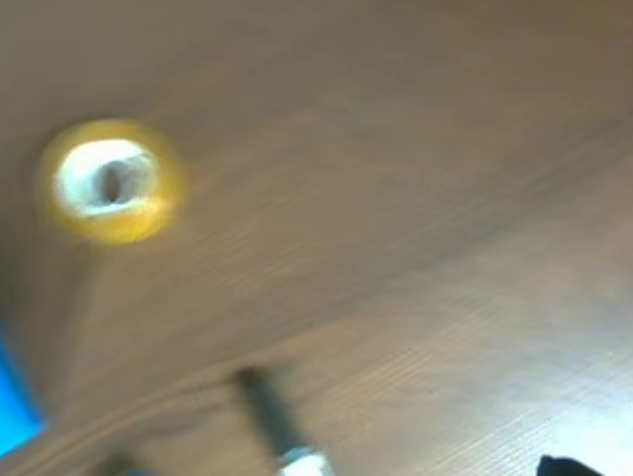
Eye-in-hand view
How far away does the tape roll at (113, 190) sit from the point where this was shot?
11.6 inches
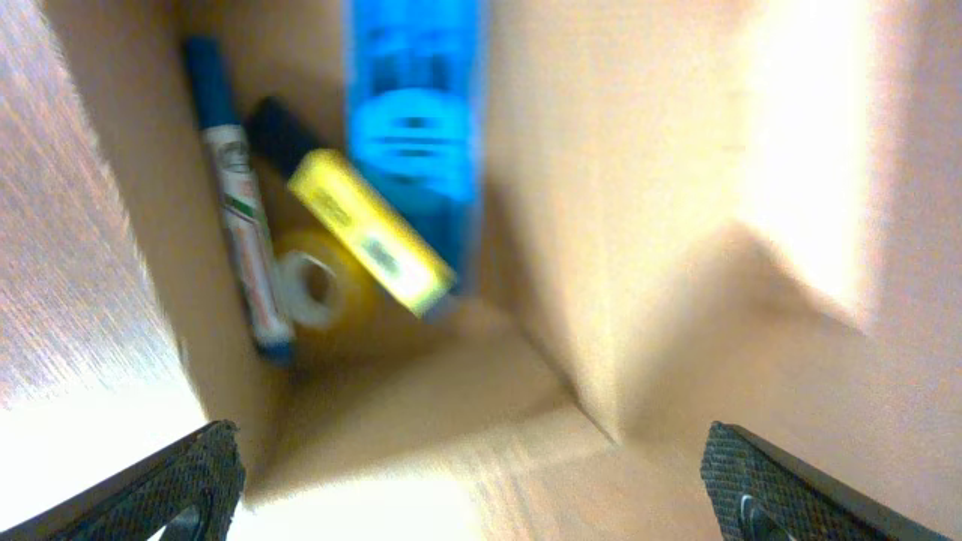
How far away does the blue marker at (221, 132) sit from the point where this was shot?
8.2 inches
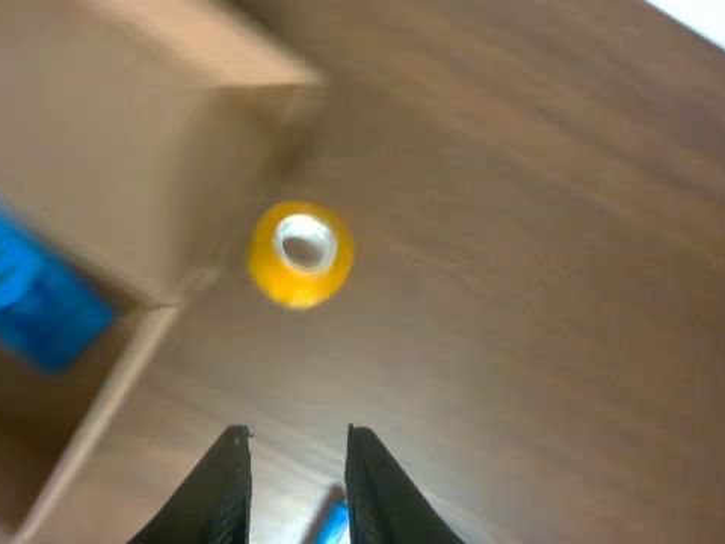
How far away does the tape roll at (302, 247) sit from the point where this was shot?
13.3 inches
